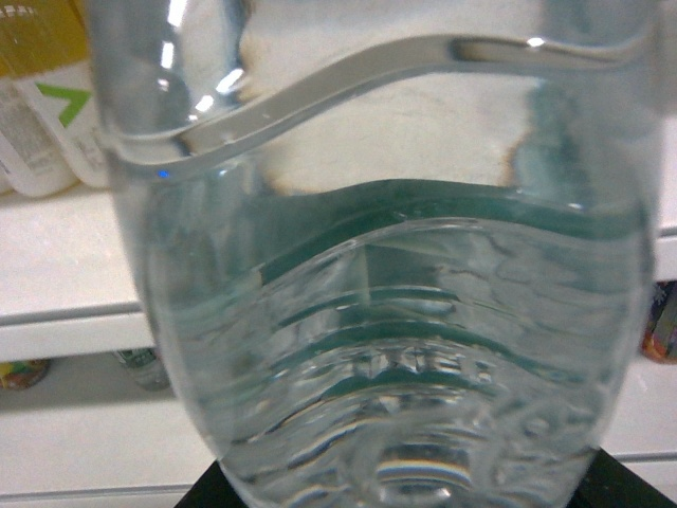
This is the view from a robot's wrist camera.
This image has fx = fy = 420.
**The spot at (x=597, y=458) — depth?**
7.2 centimetres

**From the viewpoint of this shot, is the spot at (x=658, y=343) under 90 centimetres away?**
yep

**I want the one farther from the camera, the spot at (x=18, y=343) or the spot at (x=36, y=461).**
the spot at (x=36, y=461)

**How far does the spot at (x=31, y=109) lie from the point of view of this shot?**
34.1 centimetres

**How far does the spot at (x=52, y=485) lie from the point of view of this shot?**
50.9 centimetres

